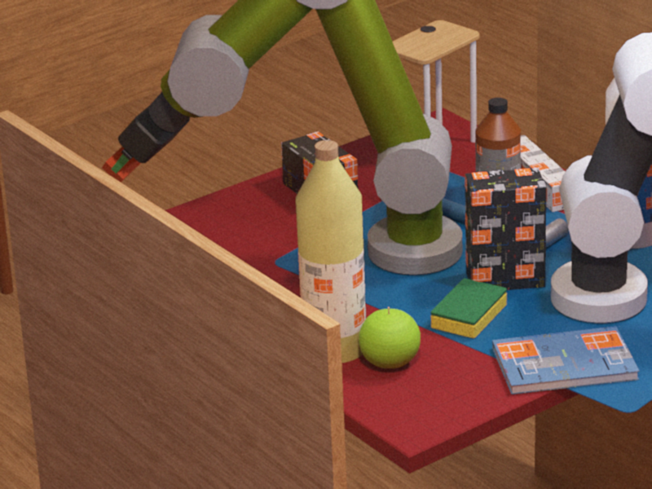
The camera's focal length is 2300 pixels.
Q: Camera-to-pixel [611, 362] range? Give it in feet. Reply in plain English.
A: Depth: 10.2 ft.
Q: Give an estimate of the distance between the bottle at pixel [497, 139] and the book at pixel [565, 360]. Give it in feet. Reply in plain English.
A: Estimated: 1.6 ft.
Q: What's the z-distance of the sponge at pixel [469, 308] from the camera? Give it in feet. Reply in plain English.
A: It's roughly 10.5 ft from the lens.
